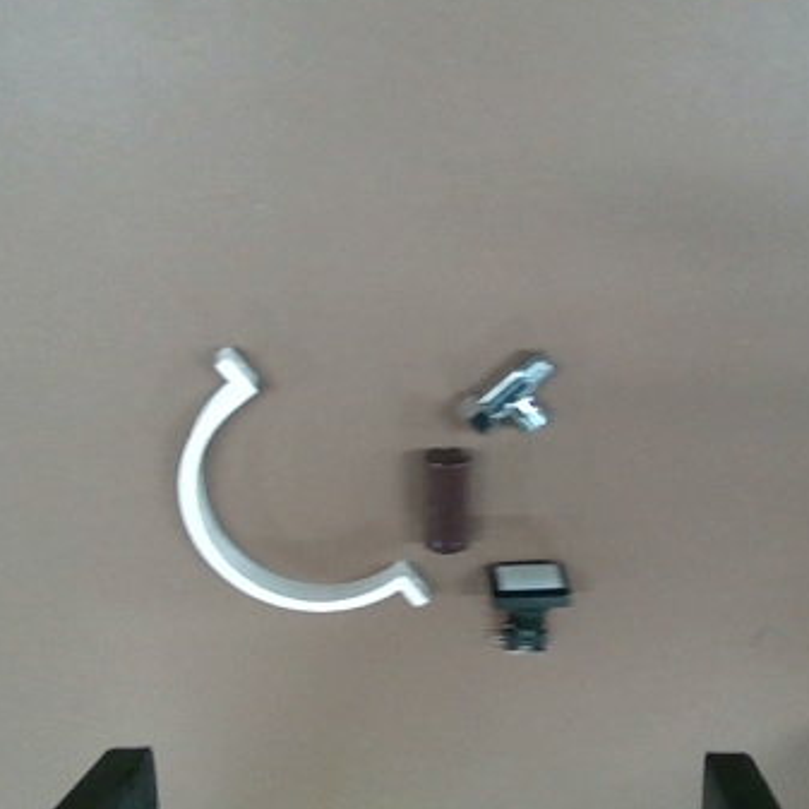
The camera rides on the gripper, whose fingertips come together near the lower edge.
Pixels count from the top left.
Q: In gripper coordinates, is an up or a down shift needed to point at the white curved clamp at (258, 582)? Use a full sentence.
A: For pointing at the white curved clamp at (258, 582), the required vertical shift in the gripper's own frame is down.
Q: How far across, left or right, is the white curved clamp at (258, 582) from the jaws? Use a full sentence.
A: The side-to-side move that centers the gripper on the white curved clamp at (258, 582) is 13.5 cm left.
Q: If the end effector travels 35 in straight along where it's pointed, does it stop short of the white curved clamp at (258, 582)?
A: no
